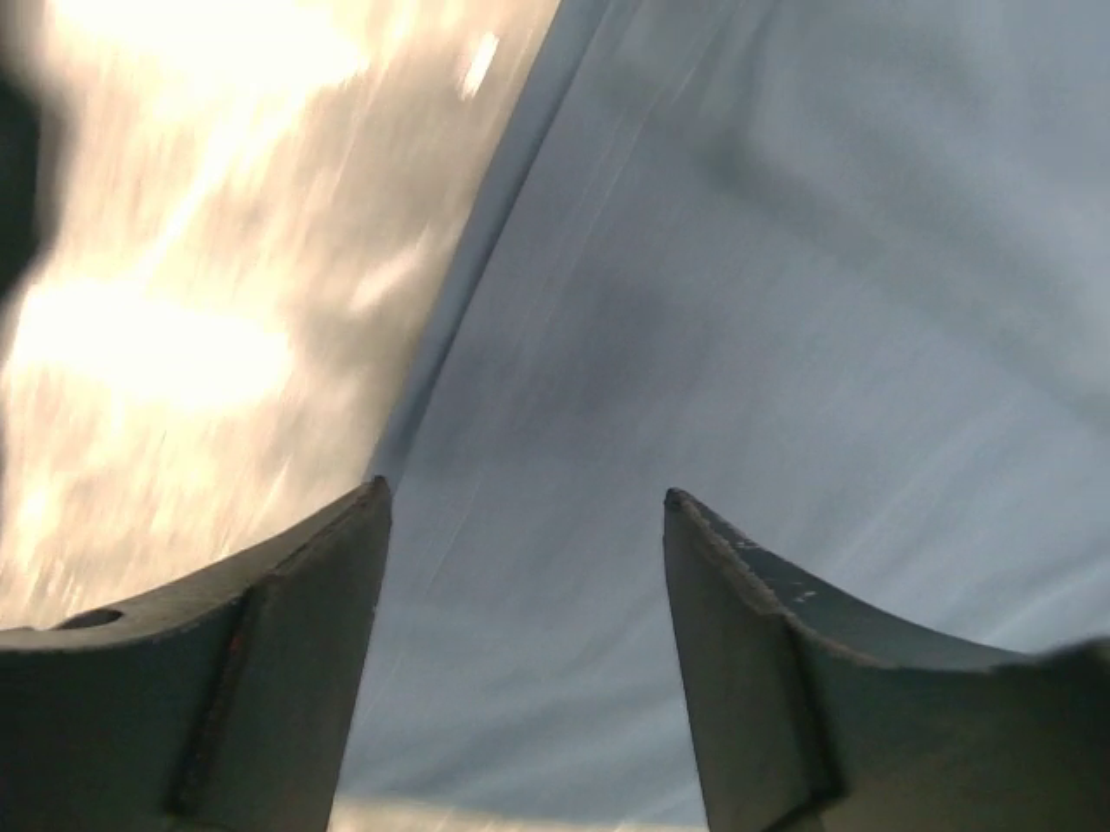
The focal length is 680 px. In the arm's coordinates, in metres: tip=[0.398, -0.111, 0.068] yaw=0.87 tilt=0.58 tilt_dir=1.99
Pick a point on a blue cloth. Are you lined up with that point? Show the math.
Blue cloth: pixel (746, 312)
Going straight down, the gripper lands at: (483, 416)
Offset right in the image ~ 0.080 m
Offset up in the image ~ 0.027 m
Image right, in the arm's axes = (cos(yaw), sin(yaw)) = (cos(0.87), sin(0.87)) = (0.645, 0.764)
Image up, in the arm's axes = (-sin(yaw), cos(yaw)) = (-0.764, 0.645)
Move = offset right * image right + offset up * image up = 0.080 * (0.645, 0.764) + 0.027 * (-0.764, 0.645) = (0.031, 0.079) m
Target = tip + move = (0.398, -0.111) + (0.031, 0.079) = (0.429, -0.032) m
Length of the move = sqrt(0.031**2 + 0.079**2) = 0.085 m
Lined up (within 0.02 m)? 0.085 >= 0.02, so no
